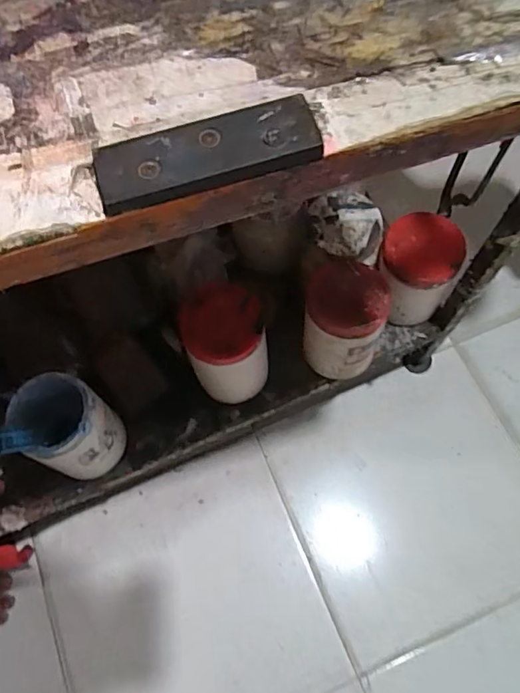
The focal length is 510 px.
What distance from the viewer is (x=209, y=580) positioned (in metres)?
0.803

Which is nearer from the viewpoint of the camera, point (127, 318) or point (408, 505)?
point (127, 318)

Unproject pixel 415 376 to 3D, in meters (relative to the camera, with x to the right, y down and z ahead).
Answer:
(0.279, 0.053, 0.917)

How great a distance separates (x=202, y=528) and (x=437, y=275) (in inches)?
21.08

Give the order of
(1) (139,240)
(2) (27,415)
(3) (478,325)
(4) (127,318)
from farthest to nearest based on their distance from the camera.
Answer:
(3) (478,325) > (4) (127,318) > (2) (27,415) > (1) (139,240)

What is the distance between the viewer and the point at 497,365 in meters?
0.932

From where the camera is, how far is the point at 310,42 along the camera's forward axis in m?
0.195

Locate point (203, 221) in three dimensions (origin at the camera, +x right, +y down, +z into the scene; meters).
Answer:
(-0.020, -0.045, 0.186)

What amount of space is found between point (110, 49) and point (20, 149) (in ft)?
0.180

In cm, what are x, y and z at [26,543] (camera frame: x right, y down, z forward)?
(-37.3, 31.5, 81.9)

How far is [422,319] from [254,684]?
1.938ft

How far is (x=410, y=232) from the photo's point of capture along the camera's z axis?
2.159 ft

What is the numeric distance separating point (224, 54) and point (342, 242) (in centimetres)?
47.3

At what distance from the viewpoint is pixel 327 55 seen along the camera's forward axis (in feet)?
0.631

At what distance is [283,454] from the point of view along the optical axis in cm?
87.3

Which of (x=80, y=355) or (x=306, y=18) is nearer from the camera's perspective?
(x=306, y=18)

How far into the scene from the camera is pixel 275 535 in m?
0.834

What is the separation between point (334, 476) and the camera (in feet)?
2.825

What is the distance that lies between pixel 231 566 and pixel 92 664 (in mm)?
243

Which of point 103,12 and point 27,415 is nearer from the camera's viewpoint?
point 103,12

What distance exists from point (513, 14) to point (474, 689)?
89.1cm

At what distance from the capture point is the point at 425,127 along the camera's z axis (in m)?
0.182

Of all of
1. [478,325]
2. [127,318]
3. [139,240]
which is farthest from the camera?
[478,325]
